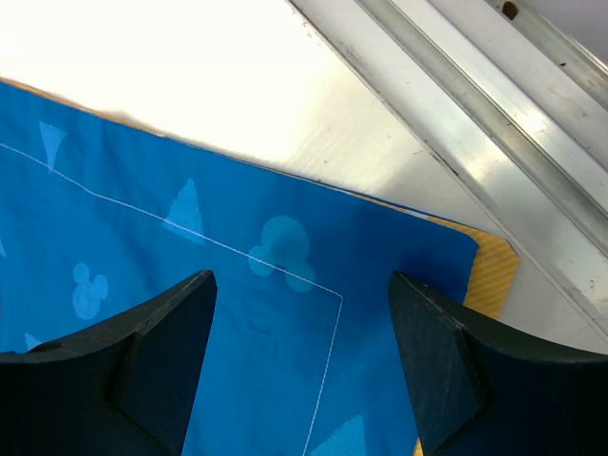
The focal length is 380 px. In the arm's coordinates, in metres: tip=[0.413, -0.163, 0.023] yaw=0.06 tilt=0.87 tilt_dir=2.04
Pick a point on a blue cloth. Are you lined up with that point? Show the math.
Blue cloth: pixel (115, 211)
Going straight down, the gripper lands at: (320, 270)
Offset right in the picture ≈ -0.133 m
Offset up in the picture ≈ 0.026 m
Picture right, in the arm's axes = (cos(yaw), sin(yaw)) = (cos(0.06), sin(0.06)) = (0.998, 0.060)
Picture up, in the arm's axes = (-sin(yaw), cos(yaw)) = (-0.060, 0.998)
Move = offset right × picture right + offset up × picture up = -0.133 × (0.998, 0.060) + 0.026 × (-0.060, 0.998) = (-0.134, 0.018) m
Goal = tip + move = (0.413, -0.163) + (-0.134, 0.018) = (0.279, -0.145) m
Distance to move = √((-0.134)² + 0.018²) = 0.135 m
Lined up (within 0.02 m)? 0.135 ≥ 0.02, so no
